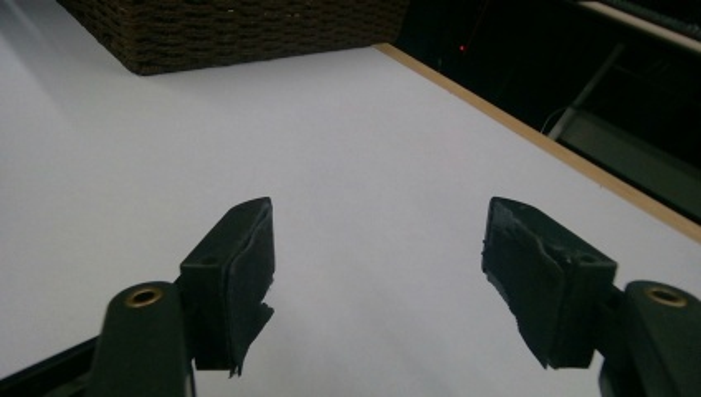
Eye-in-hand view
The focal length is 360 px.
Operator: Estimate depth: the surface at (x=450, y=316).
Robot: 204 millimeters, roughly.
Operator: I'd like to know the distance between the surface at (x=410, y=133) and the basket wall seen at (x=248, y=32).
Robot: Close to 185 millimeters.
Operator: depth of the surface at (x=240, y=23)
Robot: Around 335 millimeters.
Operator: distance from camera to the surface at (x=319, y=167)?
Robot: Depth: 273 millimeters.
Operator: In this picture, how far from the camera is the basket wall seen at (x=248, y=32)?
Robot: Looks like 347 millimeters.
